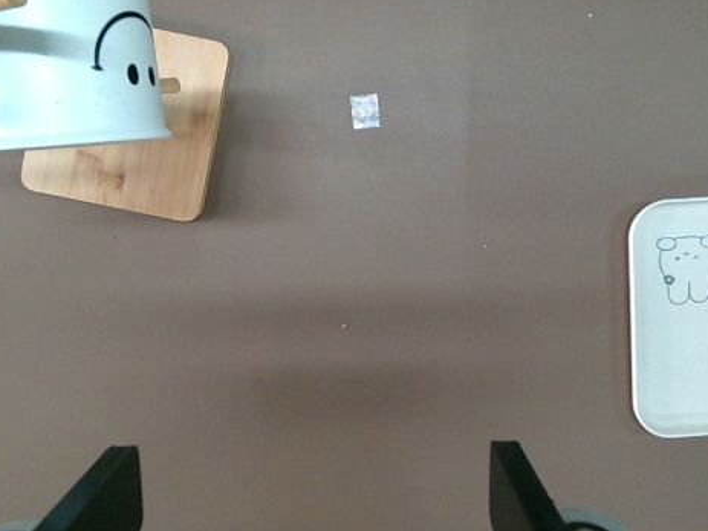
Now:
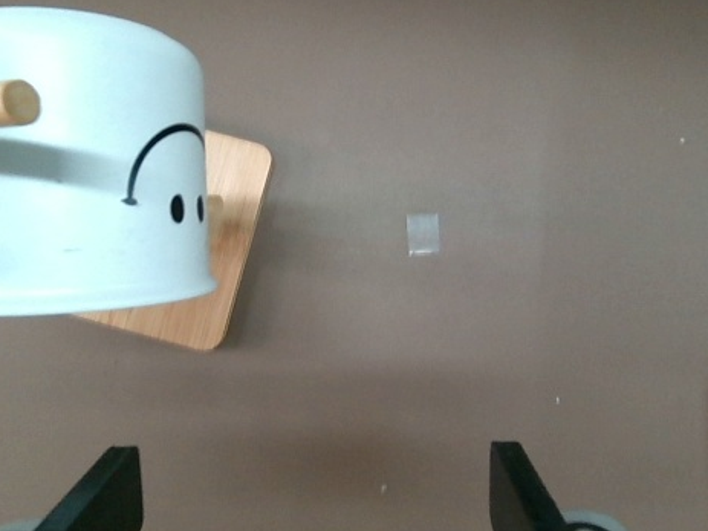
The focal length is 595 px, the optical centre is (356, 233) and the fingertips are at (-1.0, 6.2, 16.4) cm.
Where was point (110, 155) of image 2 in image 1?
[80, 34]
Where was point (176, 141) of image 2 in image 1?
[127, 24]
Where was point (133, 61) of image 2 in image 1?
out of view
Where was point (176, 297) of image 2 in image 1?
[139, 136]
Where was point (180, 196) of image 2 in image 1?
[134, 64]
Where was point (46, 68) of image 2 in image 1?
out of view
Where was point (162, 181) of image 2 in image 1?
[119, 53]
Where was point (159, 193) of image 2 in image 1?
[118, 62]
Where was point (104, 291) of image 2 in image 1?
[86, 130]
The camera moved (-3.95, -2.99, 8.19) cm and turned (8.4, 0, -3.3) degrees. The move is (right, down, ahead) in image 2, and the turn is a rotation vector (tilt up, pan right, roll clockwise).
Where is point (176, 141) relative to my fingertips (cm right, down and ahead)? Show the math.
In image 1: (127, 24)
Lens distortion: small, but there's too little parallax to triangulate reliably
Depth by eye ~ 18.9 cm
Right of the camera = (x - centre x) * depth / focal length = (176 - 356) * 18.9 / 595 = -5.7 cm
Down from the camera = (y - centre y) * depth / focal length = (141 - 233) * 18.9 / 595 = -2.9 cm
Offset = (right, down, depth) - fingertips = (-5.7, -2.9, 18.9) - (-1.0, 6.2, 16.4) = (-4.7, -9.1, 2.5) cm
Between the fingers? no
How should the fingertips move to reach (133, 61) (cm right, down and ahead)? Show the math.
In image 1: out of view, so can't triangulate
Depth by eye ~ 17.7 cm
Right of the camera = (x - centre x) * depth / focal length = (133 - 356) * 17.7 / 595 = -6.6 cm
Down from the camera = (y - centre y) * depth / focal length = (61 - 233) * 17.7 / 595 = -5.1 cm
Offset = (right, down, depth) - fingertips = (-6.6, -5.1, 17.7) - (-1.0, 6.2, 16.4) = (-5.6, -11.3, 1.3) cm
Between the fingers? no
